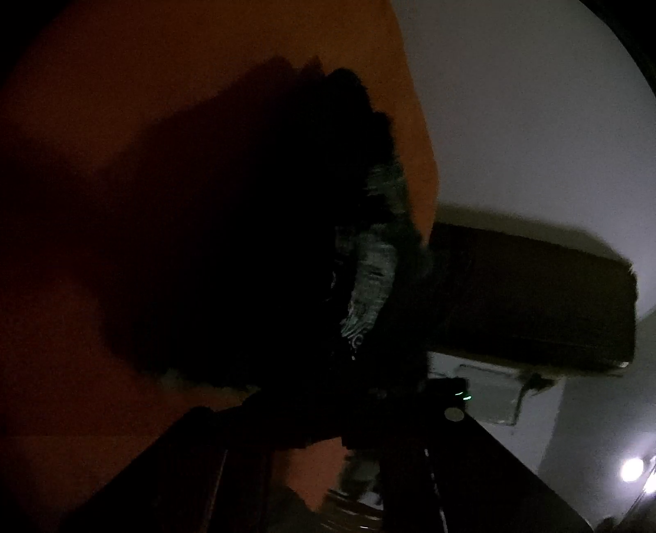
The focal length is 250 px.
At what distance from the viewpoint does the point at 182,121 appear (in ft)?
0.547

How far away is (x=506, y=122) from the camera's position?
70.5 centimetres

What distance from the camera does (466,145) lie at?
0.933 m

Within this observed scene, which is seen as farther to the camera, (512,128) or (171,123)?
(512,128)

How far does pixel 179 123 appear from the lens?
16.6cm

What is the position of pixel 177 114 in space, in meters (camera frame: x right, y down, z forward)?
(-0.131, -0.148, 0.160)

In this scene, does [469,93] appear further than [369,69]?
Yes

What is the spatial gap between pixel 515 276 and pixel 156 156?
1.655m

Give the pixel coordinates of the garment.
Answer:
(287,246)

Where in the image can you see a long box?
(533, 295)

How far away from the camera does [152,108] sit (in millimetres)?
139

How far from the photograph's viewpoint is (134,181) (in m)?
0.150

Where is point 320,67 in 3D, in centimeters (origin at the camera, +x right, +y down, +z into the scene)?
(-0.8, -31.8, 27.7)

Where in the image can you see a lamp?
(632, 470)

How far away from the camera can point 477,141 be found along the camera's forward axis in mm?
882

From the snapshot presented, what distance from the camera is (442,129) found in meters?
0.907

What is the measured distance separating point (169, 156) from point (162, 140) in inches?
0.65

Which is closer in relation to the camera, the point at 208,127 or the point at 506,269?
the point at 208,127

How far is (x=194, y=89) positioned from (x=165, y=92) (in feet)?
0.099

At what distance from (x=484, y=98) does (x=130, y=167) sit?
3.738 ft
